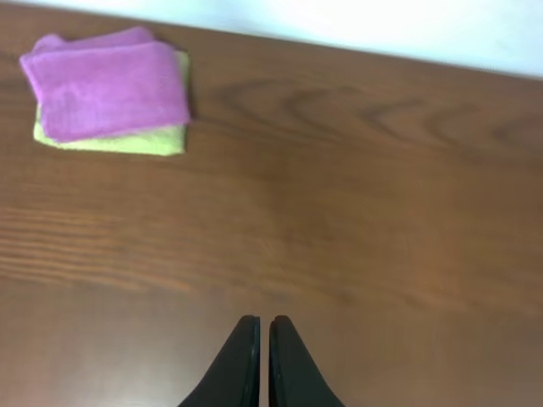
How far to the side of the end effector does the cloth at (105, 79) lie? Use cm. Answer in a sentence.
Seen from the wrist camera, the cloth at (105, 79) is offset from the fingertips by 17.1 cm to the left.
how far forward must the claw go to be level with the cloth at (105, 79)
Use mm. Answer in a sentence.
For the fingertips to be even with the cloth at (105, 79), the arm must advance 344 mm.
